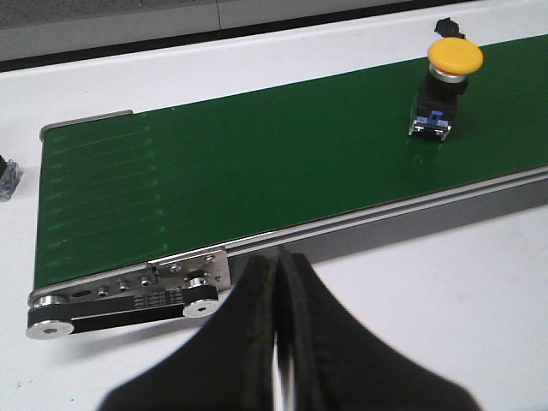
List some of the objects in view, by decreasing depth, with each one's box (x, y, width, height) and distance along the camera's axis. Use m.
small black object: [434, 17, 32, 22], 0.552 m
green rectangular board: [34, 35, 514, 254], 0.327 m
yellow and black object: [408, 18, 75, 123], 0.303 m
small black object: [100, 249, 380, 162], 0.068 m

